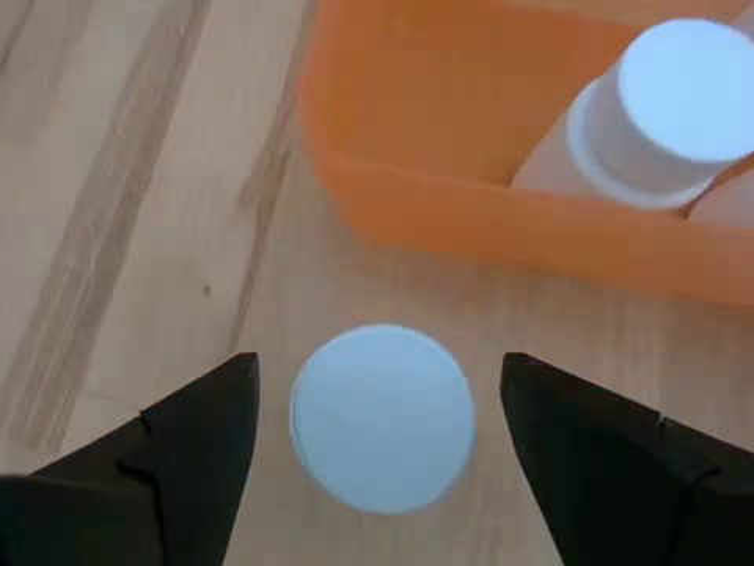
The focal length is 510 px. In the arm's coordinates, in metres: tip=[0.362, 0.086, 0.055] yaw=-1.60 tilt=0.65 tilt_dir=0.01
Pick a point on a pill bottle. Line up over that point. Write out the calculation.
Pill bottle: at (384, 417)
Going straight down, the gripper lands at: (377, 372)
Offset right in the image ≈ 0.001 m
Offset up in the image ≈ -0.010 m
Image right, in the arm's axes = (cos(yaw), sin(yaw)) = (cos(-1.60), sin(-1.60)) = (-0.029, -1.000)
Image up, in the arm's axes = (-sin(yaw), cos(yaw)) = (1.000, -0.029)
Move = offset right × image right + offset up × image up = 0.001 × (-0.029, -1.000) + (-0.010) × (1.000, -0.029) = (-0.010, -0.001) m
Target = tip + move = (0.362, 0.086) + (-0.010, -0.001) = (0.352, 0.085) m
Distance to move = √((-0.010)² + (-0.001)²) = 0.010 m
Already lined up (within 0.02 m)? 0.010 < 0.02, so yes
